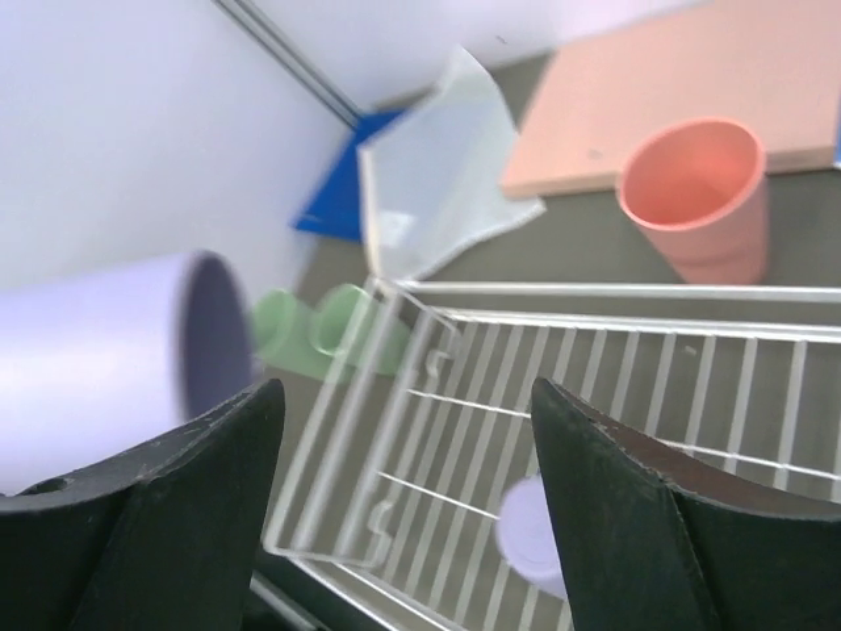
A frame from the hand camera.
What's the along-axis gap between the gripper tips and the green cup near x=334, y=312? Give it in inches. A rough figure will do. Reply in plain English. For the fingertips to be even with the green cup near x=334, y=312, the arm must advance 11 in.
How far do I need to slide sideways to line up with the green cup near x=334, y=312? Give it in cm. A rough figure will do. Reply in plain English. The lateral move that lines the hand up with the green cup near x=334, y=312 is 9 cm left.
